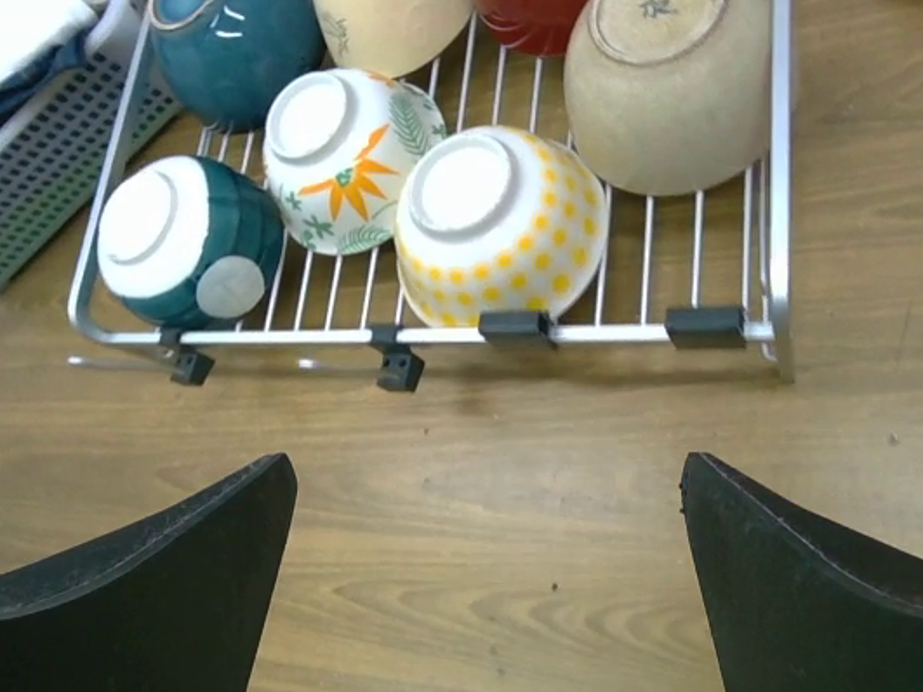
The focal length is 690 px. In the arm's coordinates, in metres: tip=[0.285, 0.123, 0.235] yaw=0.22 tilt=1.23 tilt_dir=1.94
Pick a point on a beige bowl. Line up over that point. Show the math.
Beige bowl: pixel (390, 13)
Spot straight below the gripper: (673, 549)
Gap right in the image ~ -0.119 m
Gap up in the image ~ 0.305 m
Image right, in the arm's axes = (cos(yaw), sin(yaw)) = (cos(0.22), sin(0.22)) = (0.976, 0.218)
Image up, in the arm's axes = (-sin(yaw), cos(yaw)) = (-0.218, 0.976)
Move = gap right * image right + gap up * image up = -0.119 * (0.976, 0.218) + 0.305 * (-0.218, 0.976) = (-0.183, 0.272) m
New position = tip + move = (0.285, 0.123) + (-0.183, 0.272) = (0.102, 0.395) m
Distance to move = sqrt((-0.183)**2 + 0.272**2) = 0.328 m
Lined up already (within 0.02 m)? 0.328 >= 0.02, so no
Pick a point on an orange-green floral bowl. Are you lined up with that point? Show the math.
Orange-green floral bowl: pixel (346, 133)
Spot straight below the gripper: (673, 549)
Gap right in the image ~ -0.136 m
Gap up in the image ~ 0.219 m
Image right, in the arm's axes = (cos(yaw), sin(yaw)) = (cos(0.22), sin(0.22)) = (0.976, 0.218)
Image up, in the arm's axes = (-sin(yaw), cos(yaw)) = (-0.218, 0.976)
Move = gap right * image right + gap up * image up = -0.136 * (0.976, 0.218) + 0.219 * (-0.218, 0.976) = (-0.180, 0.184) m
New position = tip + move = (0.285, 0.123) + (-0.180, 0.184) = (0.105, 0.307) m
Distance to move = sqrt((-0.180)**2 + 0.184**2) = 0.257 m
Lined up (within 0.02 m)? 0.257 >= 0.02, so no
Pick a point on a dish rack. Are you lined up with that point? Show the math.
Dish rack: pixel (694, 268)
Spot straight below the gripper: (673, 549)
Gap right in the image ~ 0.026 m
Gap up in the image ~ 0.148 m
Image right, in the arm's axes = (cos(yaw), sin(yaw)) = (cos(0.22), sin(0.22)) = (0.976, 0.218)
Image up, in the arm's axes = (-sin(yaw), cos(yaw)) = (-0.218, 0.976)
Move = gap right * image right + gap up * image up = 0.026 * (0.976, 0.218) + 0.148 * (-0.218, 0.976) = (-0.007, 0.150) m
New position = tip + move = (0.285, 0.123) + (-0.007, 0.150) = (0.278, 0.273) m
Distance to move = sqrt((-0.007)**2 + 0.150**2) = 0.150 m
Lined up (within 0.02 m)? 0.150 >= 0.02, so no
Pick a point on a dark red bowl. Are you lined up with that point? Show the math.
Dark red bowl: pixel (532, 2)
Spot straight below the gripper: (673, 549)
Gap right in the image ~ -0.033 m
Gap up in the image ~ 0.284 m
Image right, in the arm's axes = (cos(yaw), sin(yaw)) = (cos(0.22), sin(0.22)) = (0.976, 0.218)
Image up, in the arm's axes = (-sin(yaw), cos(yaw)) = (-0.218, 0.976)
Move = gap right * image right + gap up * image up = -0.033 * (0.976, 0.218) + 0.284 * (-0.218, 0.976) = (-0.094, 0.270) m
New position = tip + move = (0.285, 0.123) + (-0.094, 0.270) = (0.191, 0.393) m
Distance to move = sqrt((-0.094)**2 + 0.270**2) = 0.286 m
Lined up (within 0.02 m)? 0.286 >= 0.02, so no
